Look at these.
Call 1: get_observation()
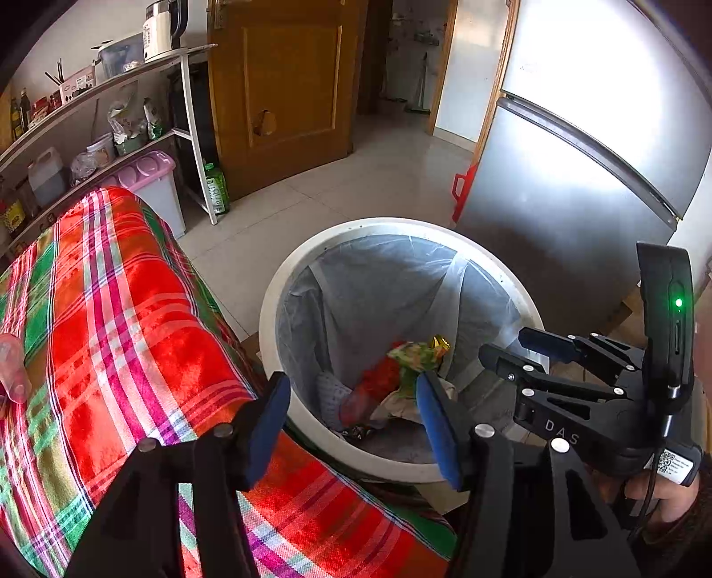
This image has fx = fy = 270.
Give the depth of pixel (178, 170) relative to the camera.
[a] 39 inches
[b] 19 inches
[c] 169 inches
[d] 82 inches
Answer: [a] 39 inches
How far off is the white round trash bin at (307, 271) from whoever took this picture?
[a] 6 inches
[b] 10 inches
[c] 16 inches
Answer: [b] 10 inches
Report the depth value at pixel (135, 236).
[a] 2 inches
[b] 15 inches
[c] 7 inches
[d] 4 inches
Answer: [c] 7 inches
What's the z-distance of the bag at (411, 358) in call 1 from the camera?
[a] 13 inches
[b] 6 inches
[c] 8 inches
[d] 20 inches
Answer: [a] 13 inches
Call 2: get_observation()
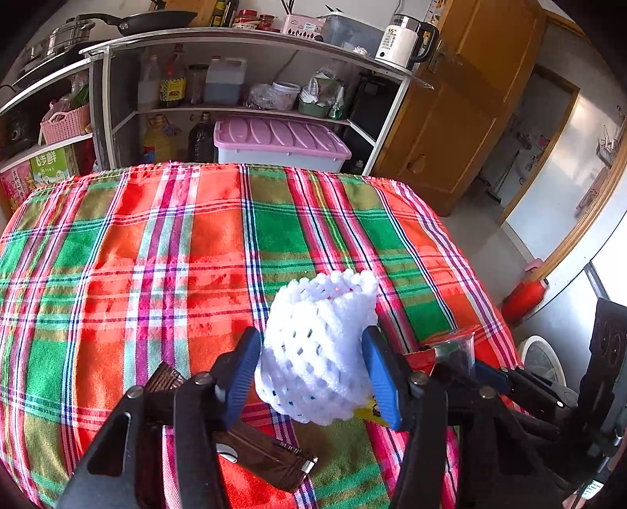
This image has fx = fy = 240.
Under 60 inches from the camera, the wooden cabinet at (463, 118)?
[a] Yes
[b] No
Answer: [a] Yes
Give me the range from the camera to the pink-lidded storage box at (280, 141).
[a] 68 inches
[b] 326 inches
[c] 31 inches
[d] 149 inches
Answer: [c] 31 inches
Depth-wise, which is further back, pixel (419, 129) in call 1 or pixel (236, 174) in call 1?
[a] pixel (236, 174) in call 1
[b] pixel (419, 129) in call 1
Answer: [b] pixel (419, 129) in call 1
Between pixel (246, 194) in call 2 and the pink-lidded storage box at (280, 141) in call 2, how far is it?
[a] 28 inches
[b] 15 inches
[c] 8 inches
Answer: [a] 28 inches
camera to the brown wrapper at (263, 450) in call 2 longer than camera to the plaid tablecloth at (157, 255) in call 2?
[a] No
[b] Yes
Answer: [a] No
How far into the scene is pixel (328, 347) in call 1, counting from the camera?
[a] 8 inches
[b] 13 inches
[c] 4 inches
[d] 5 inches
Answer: [b] 13 inches
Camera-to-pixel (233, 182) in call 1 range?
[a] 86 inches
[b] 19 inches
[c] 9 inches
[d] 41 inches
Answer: [d] 41 inches
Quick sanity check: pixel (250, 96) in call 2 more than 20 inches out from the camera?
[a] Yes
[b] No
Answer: [a] Yes
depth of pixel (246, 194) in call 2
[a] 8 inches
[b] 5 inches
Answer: [a] 8 inches
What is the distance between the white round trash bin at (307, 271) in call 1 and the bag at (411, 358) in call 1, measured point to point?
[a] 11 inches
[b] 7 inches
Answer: [b] 7 inches
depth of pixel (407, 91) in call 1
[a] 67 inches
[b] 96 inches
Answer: [b] 96 inches
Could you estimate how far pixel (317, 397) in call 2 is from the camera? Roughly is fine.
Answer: 4 inches
